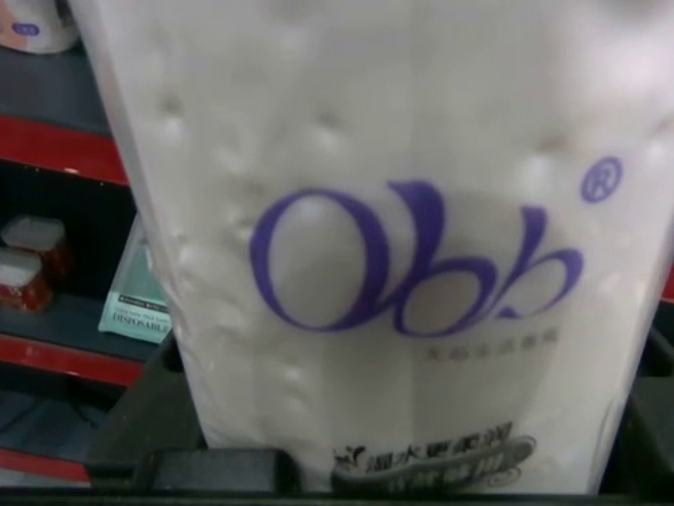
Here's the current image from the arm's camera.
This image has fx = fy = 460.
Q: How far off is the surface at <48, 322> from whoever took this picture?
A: Approximately 0.775 metres.
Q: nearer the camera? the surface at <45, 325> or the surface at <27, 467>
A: The surface at <45, 325> sits closer.
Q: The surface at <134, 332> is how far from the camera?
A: I'd say 0.754 metres.
